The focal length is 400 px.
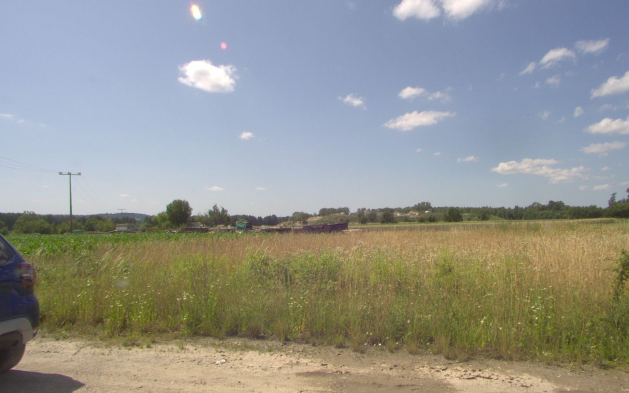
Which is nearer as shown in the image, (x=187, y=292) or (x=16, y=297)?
(x=16, y=297)

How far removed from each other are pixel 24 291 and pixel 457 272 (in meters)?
5.34

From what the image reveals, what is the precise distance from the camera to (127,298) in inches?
257

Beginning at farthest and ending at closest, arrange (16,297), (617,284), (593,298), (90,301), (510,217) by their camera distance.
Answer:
(510,217) → (90,301) → (593,298) → (617,284) → (16,297)

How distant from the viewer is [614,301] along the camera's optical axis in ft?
15.4

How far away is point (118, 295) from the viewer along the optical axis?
22.8 ft

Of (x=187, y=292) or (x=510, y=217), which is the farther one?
(x=510, y=217)

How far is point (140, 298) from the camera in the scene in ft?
23.3

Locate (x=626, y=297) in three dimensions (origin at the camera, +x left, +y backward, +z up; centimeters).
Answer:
(-382, -478, -119)

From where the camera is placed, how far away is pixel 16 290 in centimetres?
405

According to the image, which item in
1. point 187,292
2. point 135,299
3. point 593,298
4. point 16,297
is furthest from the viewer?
point 135,299

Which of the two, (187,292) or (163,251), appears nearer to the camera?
(187,292)

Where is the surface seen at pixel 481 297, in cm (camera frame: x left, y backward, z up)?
(-264, -622, -154)

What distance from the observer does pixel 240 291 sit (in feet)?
23.7

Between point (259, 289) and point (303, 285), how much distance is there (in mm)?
1469

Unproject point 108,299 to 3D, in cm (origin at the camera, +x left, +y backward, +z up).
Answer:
(320, -632, -154)

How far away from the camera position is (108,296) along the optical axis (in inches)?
252

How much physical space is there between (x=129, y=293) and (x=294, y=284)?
2858mm

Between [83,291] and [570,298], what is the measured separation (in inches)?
314

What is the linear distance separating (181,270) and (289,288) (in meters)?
2.43

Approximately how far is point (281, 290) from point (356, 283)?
141 cm

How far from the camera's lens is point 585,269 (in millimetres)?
5844

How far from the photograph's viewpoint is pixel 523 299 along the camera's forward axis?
5.82m
